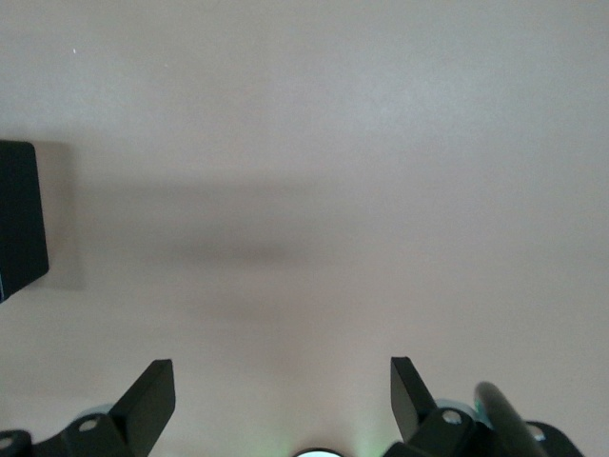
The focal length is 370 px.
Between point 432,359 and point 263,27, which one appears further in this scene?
point 432,359

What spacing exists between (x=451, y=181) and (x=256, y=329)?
39.3cm

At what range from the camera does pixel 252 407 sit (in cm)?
66.8

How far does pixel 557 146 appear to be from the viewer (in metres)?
0.515

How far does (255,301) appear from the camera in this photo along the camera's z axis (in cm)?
61.3

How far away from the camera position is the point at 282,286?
602 millimetres

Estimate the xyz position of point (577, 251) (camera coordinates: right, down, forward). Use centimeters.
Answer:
(40.8, 3.3, 55.0)

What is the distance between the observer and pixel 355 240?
573 millimetres

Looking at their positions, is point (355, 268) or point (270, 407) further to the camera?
point (270, 407)

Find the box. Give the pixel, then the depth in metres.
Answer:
(20,214), 0.545 metres

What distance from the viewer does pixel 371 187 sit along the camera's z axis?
55.1 cm

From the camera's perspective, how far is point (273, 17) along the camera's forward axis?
1.649 feet

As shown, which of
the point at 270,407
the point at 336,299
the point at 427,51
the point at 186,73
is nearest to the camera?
the point at 427,51

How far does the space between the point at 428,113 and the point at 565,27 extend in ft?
0.653

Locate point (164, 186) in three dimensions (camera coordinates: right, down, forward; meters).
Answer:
(-0.224, -0.069, 0.575)

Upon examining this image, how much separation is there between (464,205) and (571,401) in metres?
0.392

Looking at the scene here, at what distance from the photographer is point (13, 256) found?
0.536 metres

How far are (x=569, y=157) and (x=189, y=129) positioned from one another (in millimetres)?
551
